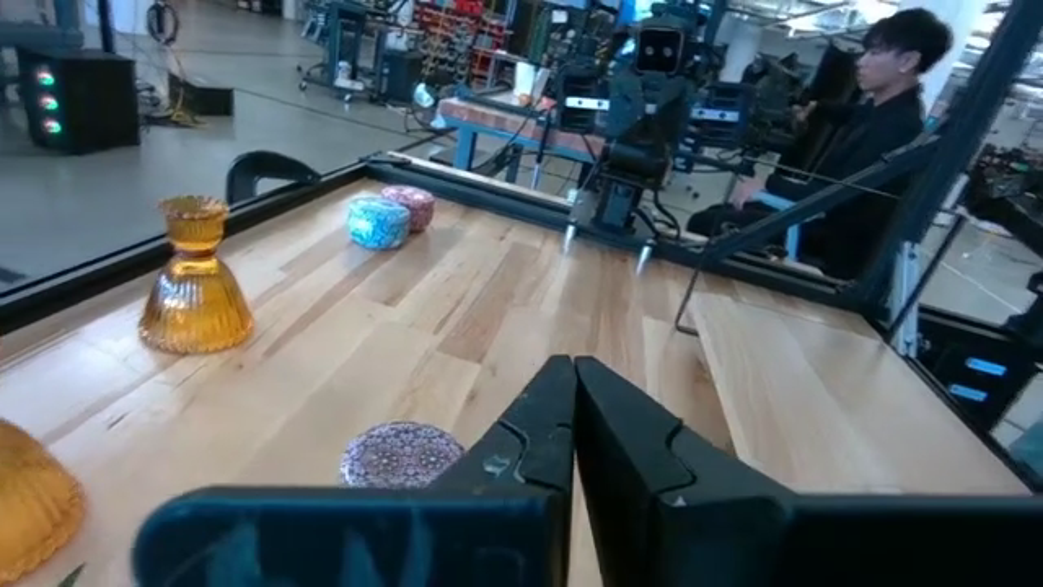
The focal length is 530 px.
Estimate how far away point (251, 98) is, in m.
4.004
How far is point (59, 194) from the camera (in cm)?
242.5
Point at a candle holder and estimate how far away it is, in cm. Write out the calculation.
Location: (198, 320)
Edges: (196, 196), (196, 353)
Size in pixels = 353 - 196 = 157 px
Physical size ≈ 10.3 cm
Distance from the camera = focal length · physical size / size in pixels = 530 · 10.3 / 157 = 34.8 cm
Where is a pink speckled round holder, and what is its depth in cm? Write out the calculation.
Location: (411, 196)
Edges: (398, 186), (429, 222)
Size in pixels = √((429 - 398)² + (222 - 186)²) = 48 px
Physical size ≈ 5.7 cm
Distance from the camera = focal length · physical size / size in pixels = 530 · 5.7 / 48 = 62.9 cm
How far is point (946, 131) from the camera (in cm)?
64.0
